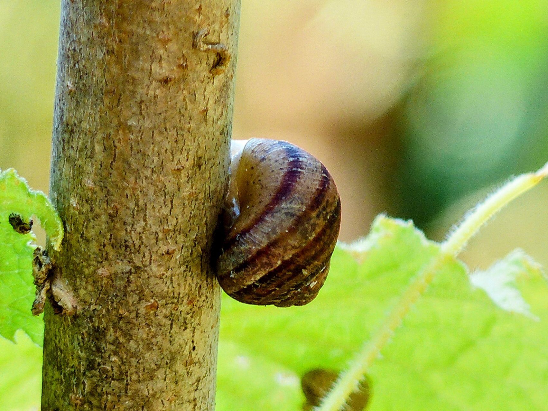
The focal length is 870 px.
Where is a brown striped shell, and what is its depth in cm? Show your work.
Position in the image: (277, 225)
Opposite edges: (271, 303), (285, 141)
Size in the image = √((285 − 271)² + (303 − 141)²) = 163 px
Physical size ≈ 2.8 cm
Depth = focal length × physical size / size in the image = 870 × 2.8 / 163 = 14.9 cm
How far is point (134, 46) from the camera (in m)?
0.118
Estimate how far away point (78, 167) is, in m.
0.122
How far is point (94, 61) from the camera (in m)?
0.119
